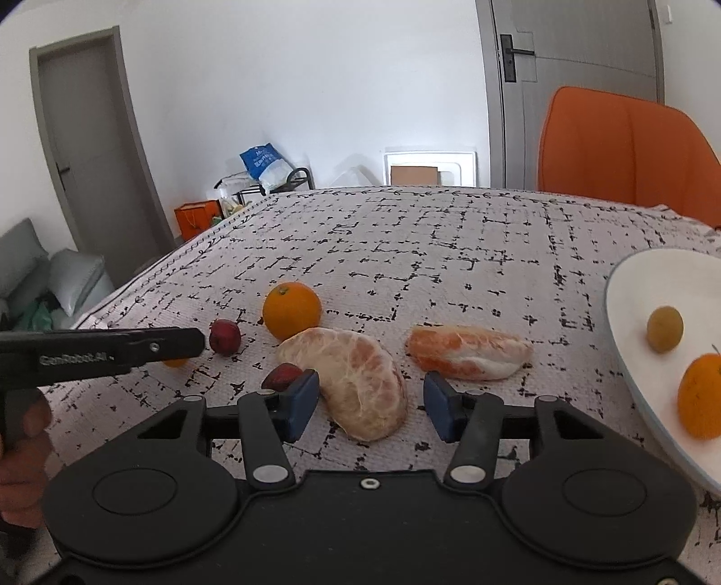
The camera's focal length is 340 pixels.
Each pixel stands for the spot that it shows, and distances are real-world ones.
Length of the straight line joining the spot at <466, 253> and the spot at <573, 306>? Answer: Roughly 10.0 centimeters
is the spot at <153, 428> nearer to camera compared to the white bowl at <649, 288>
Yes or no? Answer: Yes
By how much does the camera's distance to the spot at <282, 45> exceed its distance to the spot at <221, 384>? Answer: Roughly 120.0 centimeters
How much farther into the scene does the spot at <466, 253> lie than the spot at <256, 383>? Answer: Roughly 8.1 centimeters
From the camera, how far is the large peeled citrus segment at <360, 380>? Answer: Roughly 15.8 centimeters
For this image, is the spot at <573, 306> less than 40 centimeters away from the camera? Yes or no? Answer: Yes
Find the depth of the spot at <361, 304>. Answer: Roughly 22.7 centimeters
